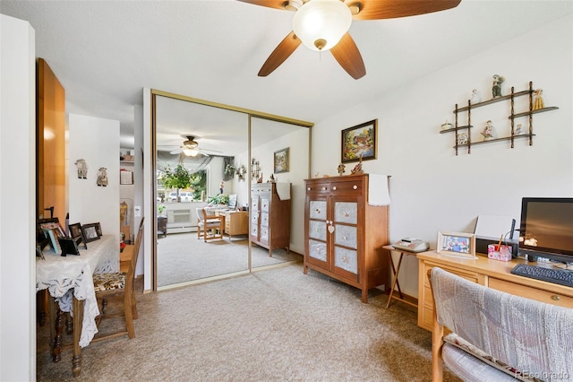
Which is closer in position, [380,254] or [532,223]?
[532,223]

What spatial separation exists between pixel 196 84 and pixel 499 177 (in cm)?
314

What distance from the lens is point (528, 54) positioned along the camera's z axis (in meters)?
1.87

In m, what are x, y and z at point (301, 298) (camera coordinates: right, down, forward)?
(0.17, 1.23, 2.72)

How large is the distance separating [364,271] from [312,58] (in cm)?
225

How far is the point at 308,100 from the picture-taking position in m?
3.22

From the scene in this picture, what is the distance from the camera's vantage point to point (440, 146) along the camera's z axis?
7.95ft

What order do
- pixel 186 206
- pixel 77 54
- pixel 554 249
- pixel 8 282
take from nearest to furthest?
pixel 8 282, pixel 554 249, pixel 77 54, pixel 186 206

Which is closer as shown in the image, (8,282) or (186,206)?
(8,282)

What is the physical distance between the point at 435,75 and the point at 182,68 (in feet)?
8.47

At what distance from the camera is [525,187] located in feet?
6.16

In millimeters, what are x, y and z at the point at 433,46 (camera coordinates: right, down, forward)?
(1247, -1225, 2012)

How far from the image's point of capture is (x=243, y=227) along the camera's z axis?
4238 millimetres

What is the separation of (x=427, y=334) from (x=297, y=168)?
305cm

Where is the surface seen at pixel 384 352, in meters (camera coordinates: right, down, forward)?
(0.74, 1.22, 1.79)

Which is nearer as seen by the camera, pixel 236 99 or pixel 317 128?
pixel 236 99

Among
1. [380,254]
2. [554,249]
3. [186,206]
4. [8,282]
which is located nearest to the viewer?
[8,282]

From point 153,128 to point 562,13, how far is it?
3.81 metres

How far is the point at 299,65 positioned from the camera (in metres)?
2.29

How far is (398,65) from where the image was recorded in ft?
7.56

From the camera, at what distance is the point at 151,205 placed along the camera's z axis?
2.87 metres

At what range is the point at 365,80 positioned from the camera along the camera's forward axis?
2627 millimetres

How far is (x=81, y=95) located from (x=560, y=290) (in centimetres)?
481
